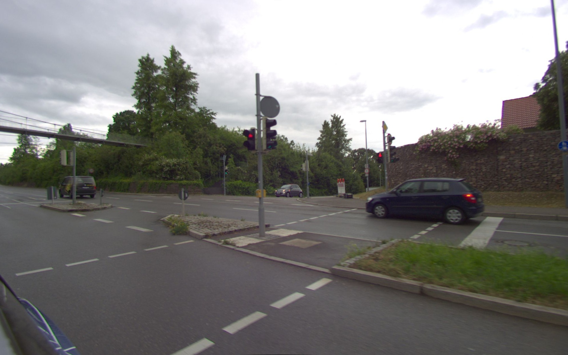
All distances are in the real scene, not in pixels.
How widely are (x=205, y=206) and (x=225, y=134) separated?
91.7 ft

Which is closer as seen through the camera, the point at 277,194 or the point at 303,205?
the point at 303,205

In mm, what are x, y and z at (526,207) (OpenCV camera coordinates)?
(10265, 1261, 12284)

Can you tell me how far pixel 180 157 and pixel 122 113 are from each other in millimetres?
46734

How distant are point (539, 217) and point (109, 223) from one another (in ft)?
49.4

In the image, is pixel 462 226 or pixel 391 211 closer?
pixel 462 226

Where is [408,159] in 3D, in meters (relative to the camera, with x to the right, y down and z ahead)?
(8.31, -1.08, 18.95)

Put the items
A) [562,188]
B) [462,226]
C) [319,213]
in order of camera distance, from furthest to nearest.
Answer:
[562,188] > [319,213] > [462,226]

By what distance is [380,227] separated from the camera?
9.14 metres

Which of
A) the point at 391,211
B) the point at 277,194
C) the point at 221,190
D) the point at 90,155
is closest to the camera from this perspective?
the point at 391,211

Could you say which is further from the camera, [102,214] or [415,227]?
[102,214]

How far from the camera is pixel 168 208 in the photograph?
656 inches

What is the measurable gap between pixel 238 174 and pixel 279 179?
20.9ft

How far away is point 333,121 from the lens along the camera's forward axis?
55.8 meters

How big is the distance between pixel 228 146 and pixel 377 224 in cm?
3392

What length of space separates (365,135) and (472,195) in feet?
75.7

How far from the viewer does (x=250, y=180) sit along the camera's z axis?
3649 centimetres

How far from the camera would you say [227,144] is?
42.2 metres

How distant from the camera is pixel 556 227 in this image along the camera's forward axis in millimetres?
8342

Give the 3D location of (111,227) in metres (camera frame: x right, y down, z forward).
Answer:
(-5.59, 1.64, 9.78)

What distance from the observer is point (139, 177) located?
1305 inches

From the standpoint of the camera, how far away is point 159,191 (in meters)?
31.1

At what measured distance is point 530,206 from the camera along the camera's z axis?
1263 centimetres
